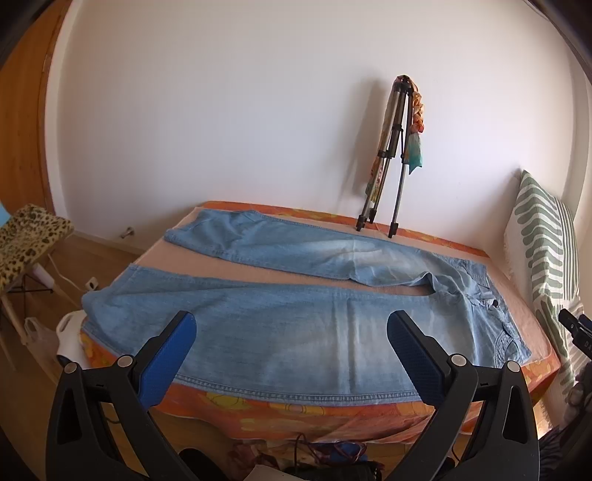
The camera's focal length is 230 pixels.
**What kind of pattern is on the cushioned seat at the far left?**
Leopard-like spots

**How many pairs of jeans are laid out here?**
Just one pair

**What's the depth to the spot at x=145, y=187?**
30.1 inches

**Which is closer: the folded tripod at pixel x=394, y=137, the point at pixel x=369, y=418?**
the point at pixel x=369, y=418

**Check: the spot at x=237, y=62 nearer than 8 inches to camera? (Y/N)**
N

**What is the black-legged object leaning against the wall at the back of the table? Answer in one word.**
Tripod

